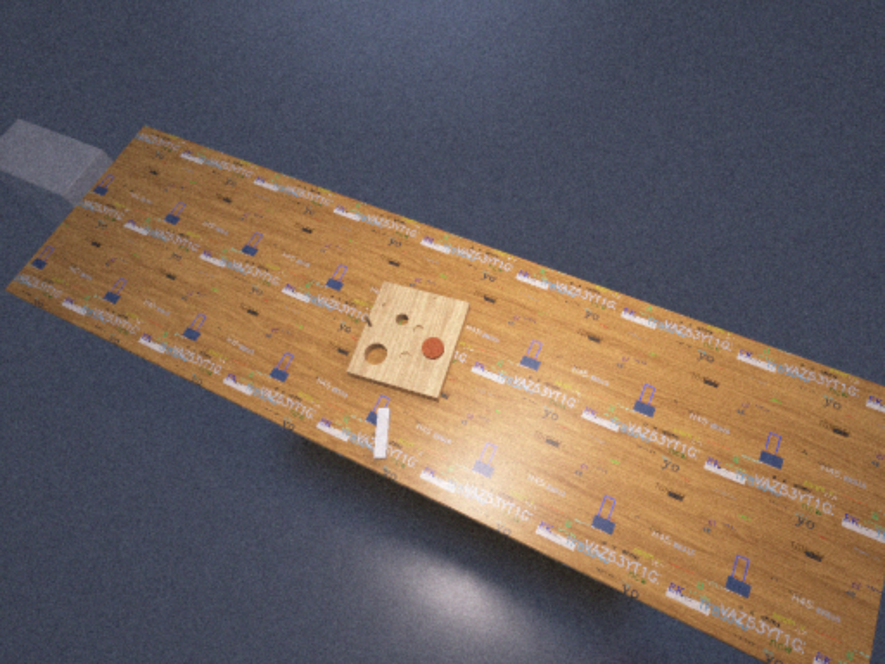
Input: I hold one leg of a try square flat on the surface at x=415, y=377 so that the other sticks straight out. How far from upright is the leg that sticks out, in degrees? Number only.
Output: 0
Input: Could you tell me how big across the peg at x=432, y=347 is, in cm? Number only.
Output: 4
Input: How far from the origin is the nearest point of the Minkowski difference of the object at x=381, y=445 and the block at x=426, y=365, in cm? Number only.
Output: 4
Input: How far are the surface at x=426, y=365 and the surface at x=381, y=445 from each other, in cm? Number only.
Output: 17
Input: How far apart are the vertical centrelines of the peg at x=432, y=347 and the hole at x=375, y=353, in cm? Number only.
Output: 11
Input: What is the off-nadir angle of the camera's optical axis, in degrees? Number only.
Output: 25
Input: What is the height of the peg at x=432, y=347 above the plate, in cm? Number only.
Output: 1
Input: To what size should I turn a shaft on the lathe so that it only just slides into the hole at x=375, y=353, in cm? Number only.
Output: 5
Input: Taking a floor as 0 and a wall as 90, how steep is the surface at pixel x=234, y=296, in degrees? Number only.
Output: 0
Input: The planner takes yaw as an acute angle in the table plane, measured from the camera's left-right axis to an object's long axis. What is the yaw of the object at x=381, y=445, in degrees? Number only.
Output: 87
